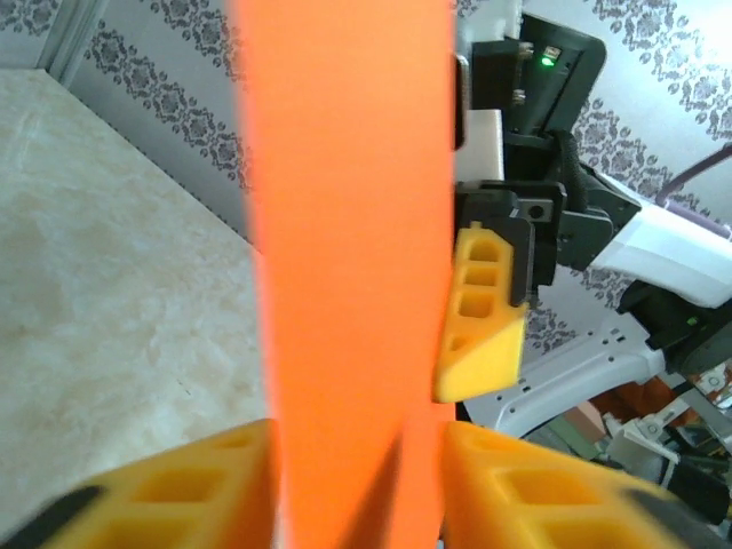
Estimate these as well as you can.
Let me know the depth of the point at 461,193. Reply in plain English.

It's roughly 0.180 meters from the lens.

The point at 78,22 — depth? Reply in plain English.

Around 0.696 meters.

Using depth, how far is the point at 78,22 from the point at 630,339? Reply in plain English.

I get 0.874 meters.

What's the camera's distance to the point at 85,236? Reply in plain English.

0.507 meters from the camera.

How far is the point at 630,339 from me, looking through this camera? Reply in plain English.

The depth is 0.409 meters.

Tell me the distance from the camera to the point at 73,161. Reply in plain English.

That's 0.585 meters.

Looking at this photo, what's the depth of the point at 135,178? Reply in plain English.

Around 0.652 meters.

